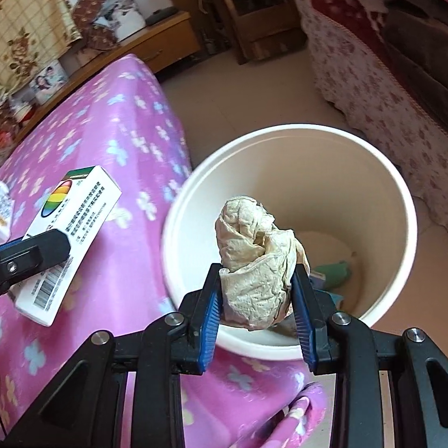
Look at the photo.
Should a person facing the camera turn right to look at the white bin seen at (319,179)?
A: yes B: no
B

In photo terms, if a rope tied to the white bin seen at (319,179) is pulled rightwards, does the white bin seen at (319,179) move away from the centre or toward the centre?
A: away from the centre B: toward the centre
A

